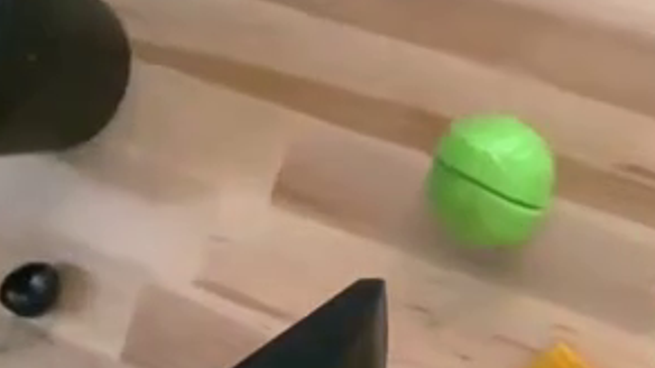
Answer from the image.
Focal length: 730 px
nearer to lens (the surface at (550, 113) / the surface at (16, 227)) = the surface at (550, 113)
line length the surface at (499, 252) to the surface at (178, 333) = 151 mm
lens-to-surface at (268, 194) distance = 341 mm
